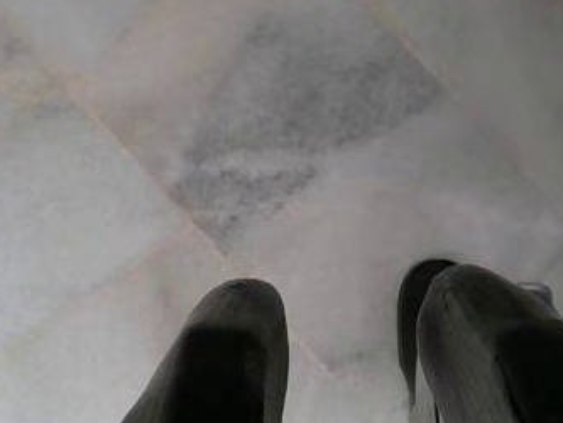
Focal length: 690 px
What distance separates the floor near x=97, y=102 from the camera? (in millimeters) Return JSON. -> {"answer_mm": 675}
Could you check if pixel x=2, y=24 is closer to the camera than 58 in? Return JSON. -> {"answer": true}
